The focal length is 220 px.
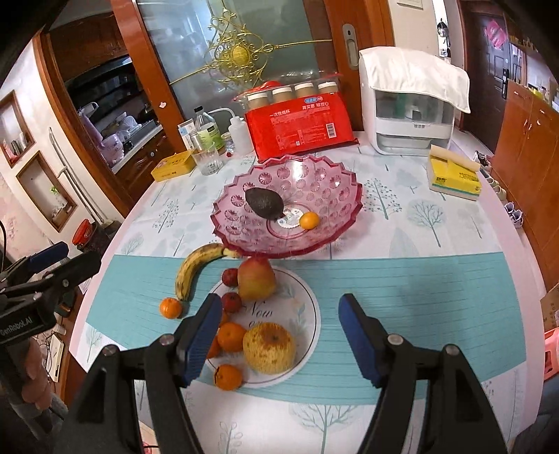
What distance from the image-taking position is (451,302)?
244mm

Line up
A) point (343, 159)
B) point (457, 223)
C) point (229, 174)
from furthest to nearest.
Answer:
point (229, 174) → point (343, 159) → point (457, 223)

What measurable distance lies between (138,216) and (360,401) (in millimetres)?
750

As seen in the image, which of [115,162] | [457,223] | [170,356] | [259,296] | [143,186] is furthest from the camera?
[143,186]

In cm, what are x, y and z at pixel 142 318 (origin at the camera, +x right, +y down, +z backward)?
(-28.1, 16.0, -34.9)

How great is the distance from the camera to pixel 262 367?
221 mm

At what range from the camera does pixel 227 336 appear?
0.878 feet

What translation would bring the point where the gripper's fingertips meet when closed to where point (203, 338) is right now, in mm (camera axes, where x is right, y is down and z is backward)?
(-36, 9, 44)

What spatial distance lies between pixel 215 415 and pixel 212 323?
0.25 metres

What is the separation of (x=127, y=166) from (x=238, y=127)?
46.90 inches

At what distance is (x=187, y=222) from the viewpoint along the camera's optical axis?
19.69 inches

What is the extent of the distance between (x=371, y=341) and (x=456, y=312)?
29.3 cm

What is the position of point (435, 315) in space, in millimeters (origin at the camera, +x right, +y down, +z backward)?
(233, 113, -242)

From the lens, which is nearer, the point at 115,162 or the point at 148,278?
the point at 148,278

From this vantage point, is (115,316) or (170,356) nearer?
(170,356)

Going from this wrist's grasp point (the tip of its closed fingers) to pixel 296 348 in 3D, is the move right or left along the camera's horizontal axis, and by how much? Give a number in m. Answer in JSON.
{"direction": "right", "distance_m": 0.021}

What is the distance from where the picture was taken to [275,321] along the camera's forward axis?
0.30 metres

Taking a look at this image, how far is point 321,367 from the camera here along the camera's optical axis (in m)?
0.25

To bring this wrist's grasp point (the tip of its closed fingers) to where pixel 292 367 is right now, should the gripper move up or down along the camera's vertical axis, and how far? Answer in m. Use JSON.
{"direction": "down", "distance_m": 0.137}

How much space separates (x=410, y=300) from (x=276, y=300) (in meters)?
0.21

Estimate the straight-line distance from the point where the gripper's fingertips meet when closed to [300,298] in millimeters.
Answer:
198

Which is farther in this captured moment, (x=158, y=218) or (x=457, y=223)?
(x=158, y=218)

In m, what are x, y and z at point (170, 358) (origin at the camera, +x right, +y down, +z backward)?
(-0.043, 0.046, -0.066)

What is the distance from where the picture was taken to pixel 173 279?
1.295 feet

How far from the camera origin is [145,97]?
5.312ft

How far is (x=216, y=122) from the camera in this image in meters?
0.65

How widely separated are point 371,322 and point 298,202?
1.251 feet
